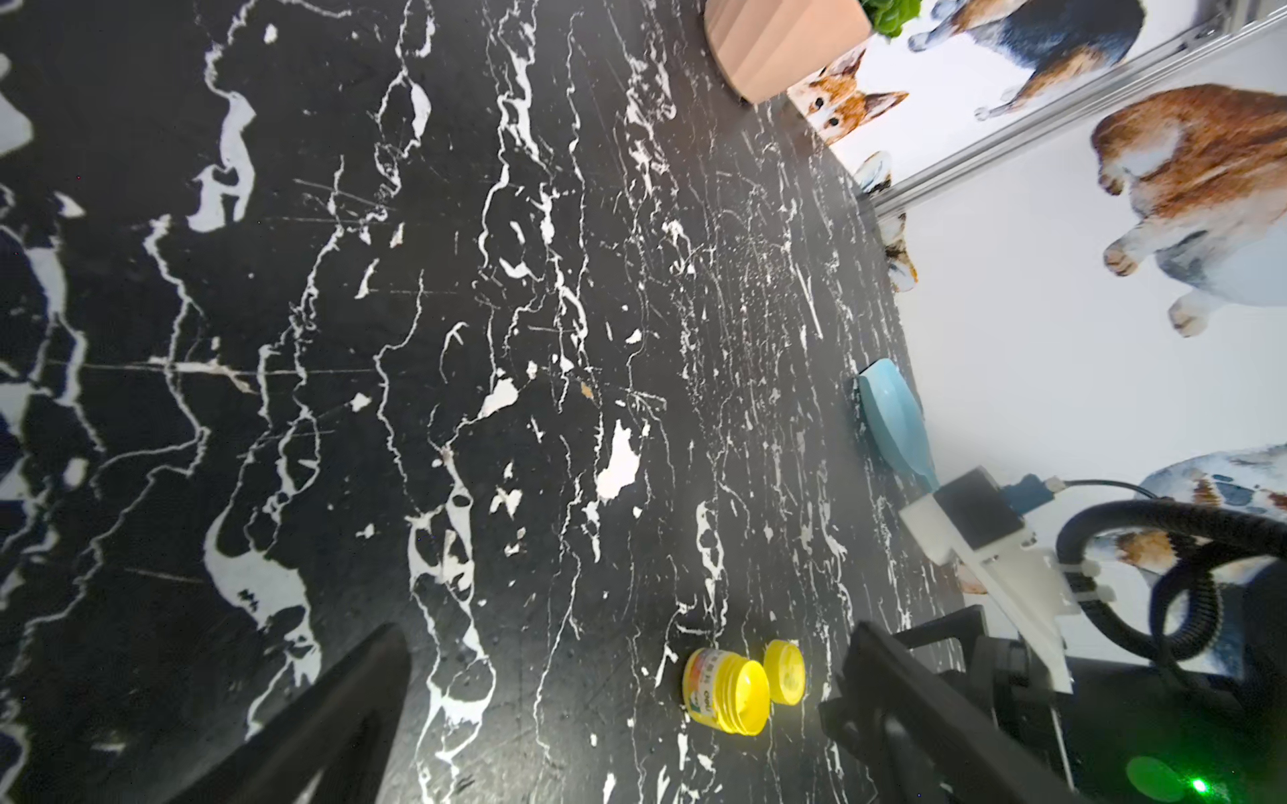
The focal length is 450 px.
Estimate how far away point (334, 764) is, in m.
0.073
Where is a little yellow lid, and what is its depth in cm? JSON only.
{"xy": [784, 660], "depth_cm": 27.9}
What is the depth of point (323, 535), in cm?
14.4
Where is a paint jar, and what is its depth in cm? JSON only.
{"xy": [726, 682], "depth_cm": 21.6}
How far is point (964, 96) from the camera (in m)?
0.640
